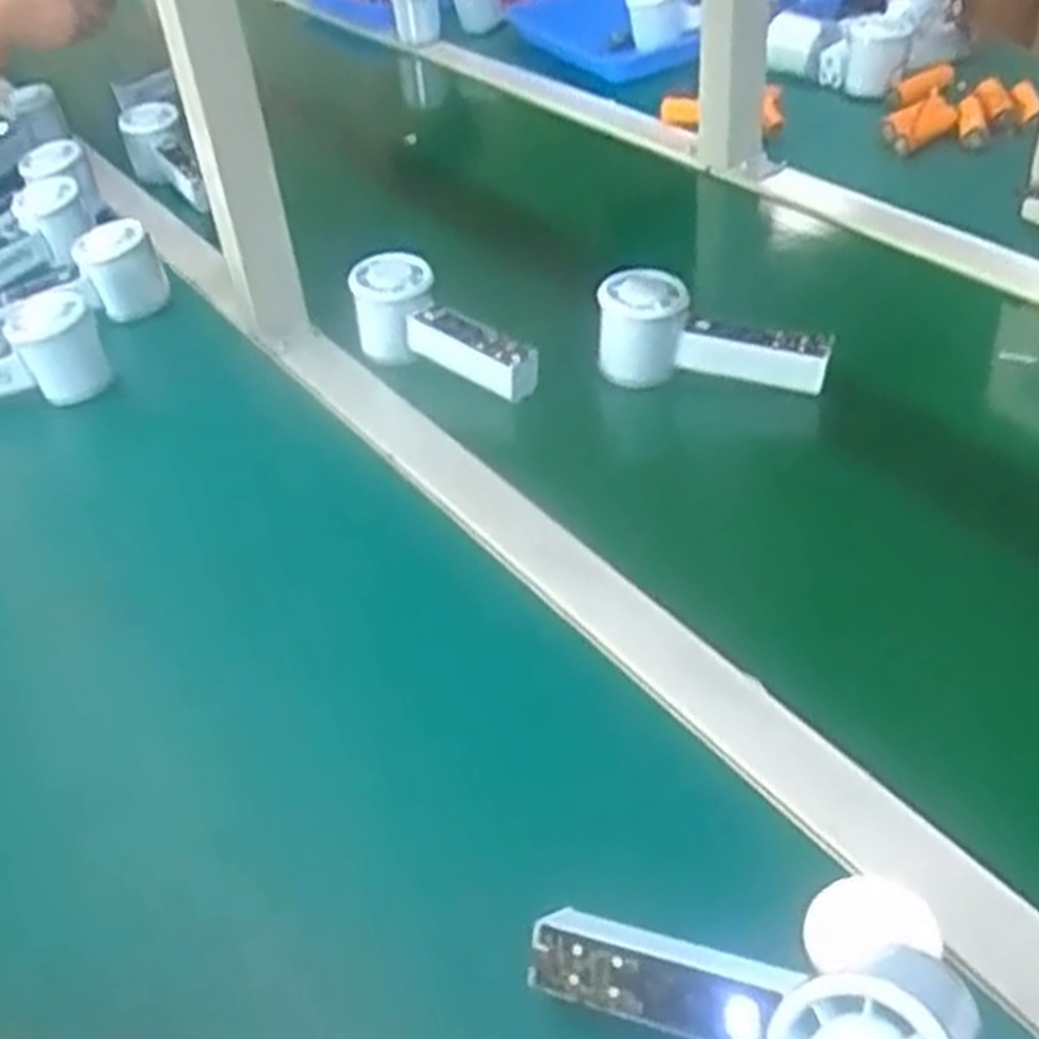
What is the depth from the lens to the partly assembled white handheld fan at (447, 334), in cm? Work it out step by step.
Edges: (350, 298), (537, 353)
Actual size parallel to the image plane ≈ 13.5 cm
Size in pixels = √((537 − 350)² + (353 − 298)²) = 195 px
Focal length ≈ 1150 px
Depth = focal length × actual size / size in pixels = 1150 × 13.5 / 195 = 79.6 cm
